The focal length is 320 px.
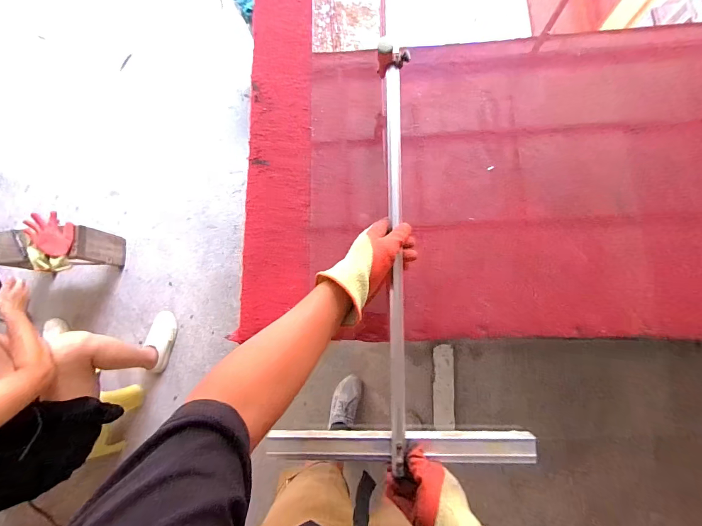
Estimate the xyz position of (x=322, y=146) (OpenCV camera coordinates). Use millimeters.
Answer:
(-60, -246, 686)

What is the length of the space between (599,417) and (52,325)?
8.280ft

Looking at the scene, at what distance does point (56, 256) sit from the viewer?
1.271 m

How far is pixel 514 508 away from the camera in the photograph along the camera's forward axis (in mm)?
1407

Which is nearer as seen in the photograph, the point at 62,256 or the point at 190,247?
the point at 62,256

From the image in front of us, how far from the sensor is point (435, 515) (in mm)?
453

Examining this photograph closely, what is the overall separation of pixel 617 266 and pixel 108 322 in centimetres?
185.1

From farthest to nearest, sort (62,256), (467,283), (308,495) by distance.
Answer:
(62,256) > (308,495) > (467,283)

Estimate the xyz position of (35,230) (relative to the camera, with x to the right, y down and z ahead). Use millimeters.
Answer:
(-1203, -124, 1239)

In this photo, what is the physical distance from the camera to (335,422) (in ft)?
4.392

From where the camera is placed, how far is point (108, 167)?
5.592 ft

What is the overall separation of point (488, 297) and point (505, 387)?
106.0cm

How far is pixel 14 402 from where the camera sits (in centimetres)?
90.3

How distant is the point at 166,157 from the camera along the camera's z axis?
5.746 ft

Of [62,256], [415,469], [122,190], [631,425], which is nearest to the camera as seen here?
[415,469]

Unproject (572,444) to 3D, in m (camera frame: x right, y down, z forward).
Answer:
(1.000, 0.820, 1.463)

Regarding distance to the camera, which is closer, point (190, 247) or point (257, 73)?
point (257, 73)

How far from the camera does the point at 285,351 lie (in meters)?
0.389

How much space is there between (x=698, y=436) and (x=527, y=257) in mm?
1579

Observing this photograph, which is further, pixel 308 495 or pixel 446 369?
pixel 446 369

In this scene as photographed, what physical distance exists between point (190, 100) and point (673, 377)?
2661 mm

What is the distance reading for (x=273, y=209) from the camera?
26.39 inches

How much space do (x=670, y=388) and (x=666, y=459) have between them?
0.980ft
